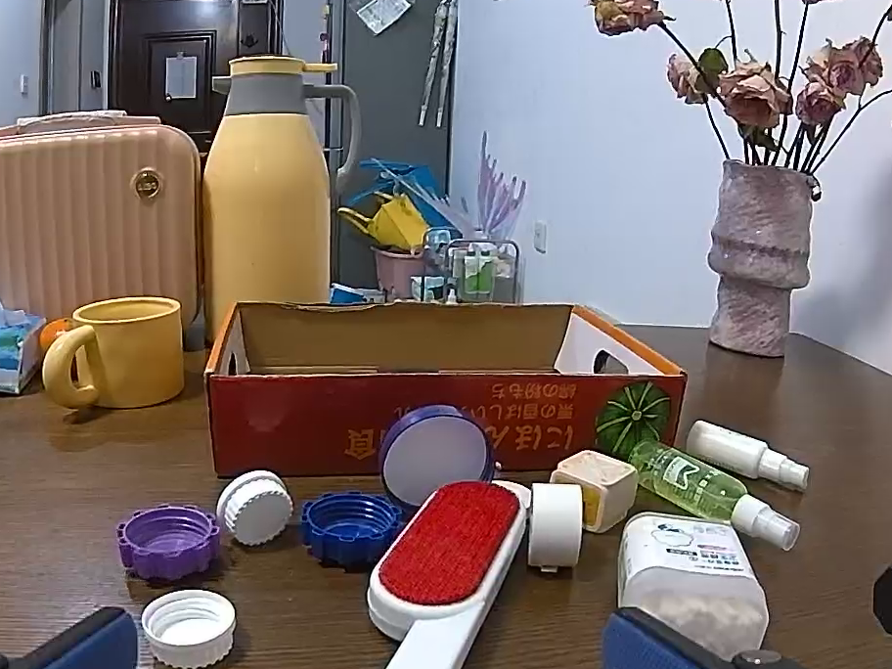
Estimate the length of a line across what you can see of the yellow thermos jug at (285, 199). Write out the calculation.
Real size ~ 13.8 cm
Edges: (202, 191), (331, 204)
Size in pixels = sqrt((331 - 202)**2 + (204 - 191)**2) = 130 px
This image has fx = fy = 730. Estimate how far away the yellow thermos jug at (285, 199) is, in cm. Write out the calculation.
Distance = focal length * real size / size in pixels = 730 * 13.8 / 130 = 77.5 cm
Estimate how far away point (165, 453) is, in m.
0.511
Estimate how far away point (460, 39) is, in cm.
289.5
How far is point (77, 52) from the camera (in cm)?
371.4
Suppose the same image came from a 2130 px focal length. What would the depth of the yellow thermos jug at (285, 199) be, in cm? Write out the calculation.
Distance = focal length * real size / size in pixels = 2130 * 13.8 / 130 = 226.1 cm
